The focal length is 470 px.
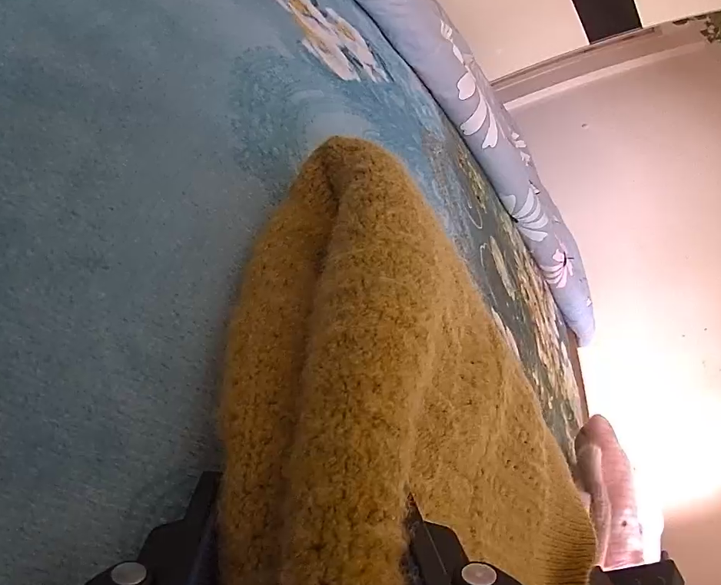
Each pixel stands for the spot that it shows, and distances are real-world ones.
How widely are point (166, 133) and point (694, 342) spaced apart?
7.720 feet

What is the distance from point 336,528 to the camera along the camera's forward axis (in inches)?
3.26

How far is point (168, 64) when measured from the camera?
0.16 metres

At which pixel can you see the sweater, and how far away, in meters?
(347, 404), 0.102 meters

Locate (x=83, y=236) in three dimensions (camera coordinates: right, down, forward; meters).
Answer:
(-0.071, -0.017, 0.108)

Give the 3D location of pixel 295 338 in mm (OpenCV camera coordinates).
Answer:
(-17, 12, 125)

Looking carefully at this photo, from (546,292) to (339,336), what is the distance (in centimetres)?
89.2

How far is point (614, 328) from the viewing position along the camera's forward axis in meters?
2.08

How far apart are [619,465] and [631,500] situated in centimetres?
5.4

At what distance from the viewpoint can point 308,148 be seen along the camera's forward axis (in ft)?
0.76

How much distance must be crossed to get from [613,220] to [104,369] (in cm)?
268.1

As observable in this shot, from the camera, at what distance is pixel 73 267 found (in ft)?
0.34

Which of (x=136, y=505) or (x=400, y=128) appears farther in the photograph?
(x=400, y=128)

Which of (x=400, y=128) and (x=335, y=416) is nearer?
(x=335, y=416)

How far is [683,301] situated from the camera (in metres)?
1.92

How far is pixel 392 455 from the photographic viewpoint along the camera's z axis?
0.10 metres

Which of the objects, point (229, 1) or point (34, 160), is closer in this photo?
point (34, 160)

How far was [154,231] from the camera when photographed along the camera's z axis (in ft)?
0.42
